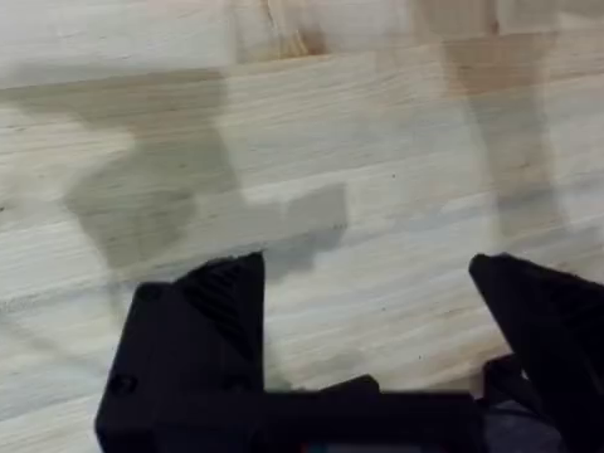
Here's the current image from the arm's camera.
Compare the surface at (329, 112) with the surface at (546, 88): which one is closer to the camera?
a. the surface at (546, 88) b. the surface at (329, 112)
b.
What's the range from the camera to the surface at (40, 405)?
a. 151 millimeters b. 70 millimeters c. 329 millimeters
c.
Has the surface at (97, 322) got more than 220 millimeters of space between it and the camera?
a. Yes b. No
a.
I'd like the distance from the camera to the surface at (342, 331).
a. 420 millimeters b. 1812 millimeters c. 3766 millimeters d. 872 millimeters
a.
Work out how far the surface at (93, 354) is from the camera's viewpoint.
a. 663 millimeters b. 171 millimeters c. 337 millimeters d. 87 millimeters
c.
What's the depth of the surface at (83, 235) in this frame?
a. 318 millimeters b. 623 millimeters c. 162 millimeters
a.
